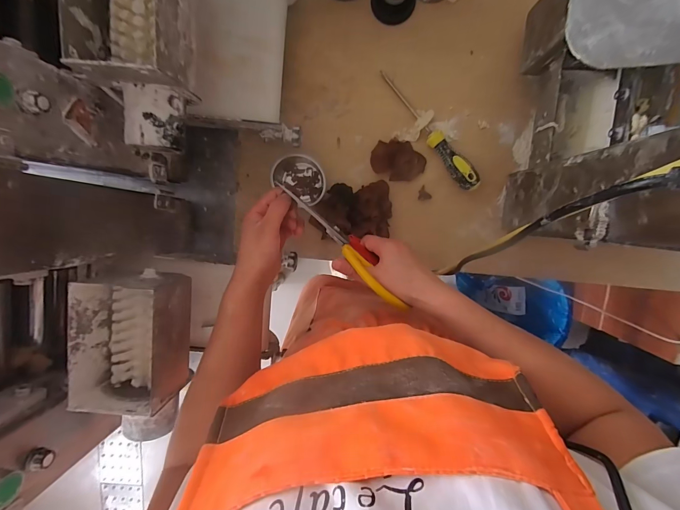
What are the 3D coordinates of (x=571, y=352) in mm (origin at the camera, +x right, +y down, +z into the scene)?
(711, 299, 987)

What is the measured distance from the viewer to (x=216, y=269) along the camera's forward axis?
1.527ft

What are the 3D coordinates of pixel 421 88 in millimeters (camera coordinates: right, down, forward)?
(124, -252, 488)

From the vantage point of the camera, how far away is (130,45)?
1.003 feet

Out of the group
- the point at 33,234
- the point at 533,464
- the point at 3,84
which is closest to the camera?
the point at 533,464

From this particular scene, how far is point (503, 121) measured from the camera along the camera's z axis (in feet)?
1.61

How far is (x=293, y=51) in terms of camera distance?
49.0 centimetres

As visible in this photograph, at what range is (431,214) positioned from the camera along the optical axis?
1.680 ft

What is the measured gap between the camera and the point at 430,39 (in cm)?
48.4

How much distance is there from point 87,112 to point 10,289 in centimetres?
20.0

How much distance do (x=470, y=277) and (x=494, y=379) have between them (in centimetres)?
76.0

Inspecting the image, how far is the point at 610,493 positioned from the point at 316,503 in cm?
15.1

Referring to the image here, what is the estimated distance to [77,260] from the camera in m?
0.34

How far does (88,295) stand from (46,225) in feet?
0.25

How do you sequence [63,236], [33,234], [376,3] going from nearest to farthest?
1. [33,234]
2. [63,236]
3. [376,3]

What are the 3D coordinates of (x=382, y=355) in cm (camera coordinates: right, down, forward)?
(3.4, 7.9, 25.4)

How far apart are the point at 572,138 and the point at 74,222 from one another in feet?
1.99

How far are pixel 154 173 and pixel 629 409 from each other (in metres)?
0.60

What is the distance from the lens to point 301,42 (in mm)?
489

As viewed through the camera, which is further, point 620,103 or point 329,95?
point 329,95

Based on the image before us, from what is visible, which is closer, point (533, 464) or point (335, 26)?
point (533, 464)

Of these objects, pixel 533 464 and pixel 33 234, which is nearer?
pixel 533 464

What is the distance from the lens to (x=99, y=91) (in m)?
0.35
